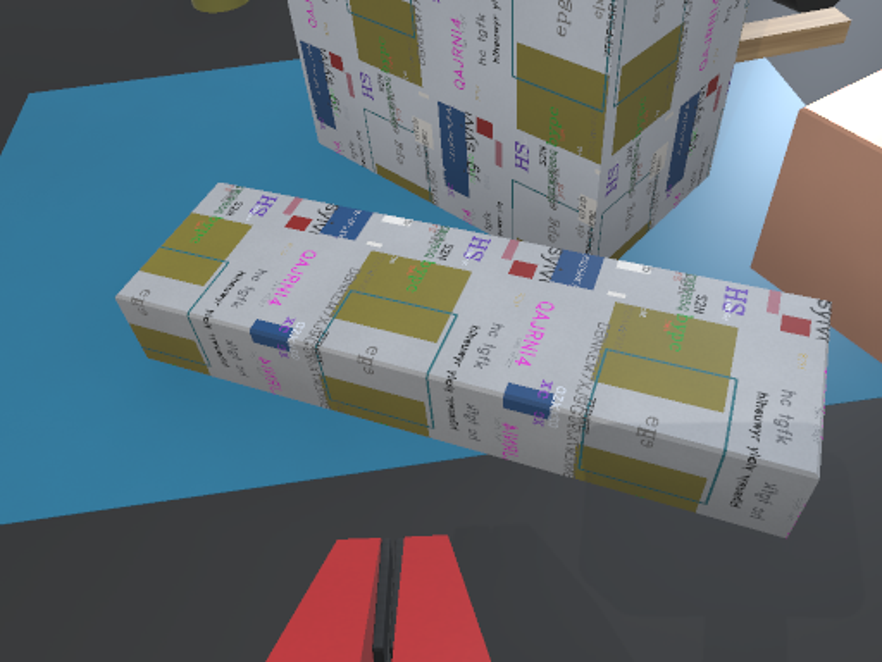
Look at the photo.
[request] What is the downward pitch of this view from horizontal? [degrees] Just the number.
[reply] 48
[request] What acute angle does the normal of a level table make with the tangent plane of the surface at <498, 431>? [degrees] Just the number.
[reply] 0
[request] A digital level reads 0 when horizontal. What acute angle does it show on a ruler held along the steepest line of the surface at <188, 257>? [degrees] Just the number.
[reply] 0
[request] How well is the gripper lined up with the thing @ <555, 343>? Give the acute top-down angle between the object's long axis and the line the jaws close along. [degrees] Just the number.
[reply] 22
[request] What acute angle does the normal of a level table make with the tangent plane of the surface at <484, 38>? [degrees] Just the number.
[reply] 0
